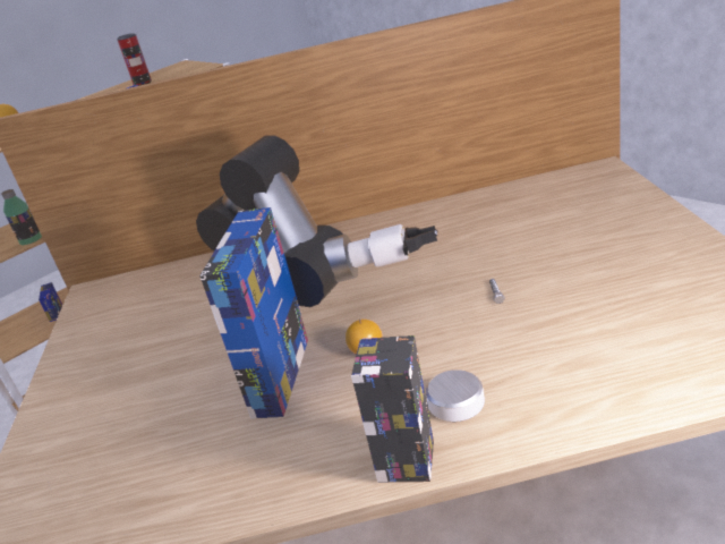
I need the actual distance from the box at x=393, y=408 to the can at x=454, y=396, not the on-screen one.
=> 17.5 cm
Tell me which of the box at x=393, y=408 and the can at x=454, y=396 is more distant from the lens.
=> the can
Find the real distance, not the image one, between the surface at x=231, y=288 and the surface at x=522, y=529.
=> 132.6 cm
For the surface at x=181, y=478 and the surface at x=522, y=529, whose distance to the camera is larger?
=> the surface at x=522, y=529
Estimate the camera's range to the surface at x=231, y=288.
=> 99.0 cm
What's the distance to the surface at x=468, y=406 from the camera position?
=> 101.3 cm
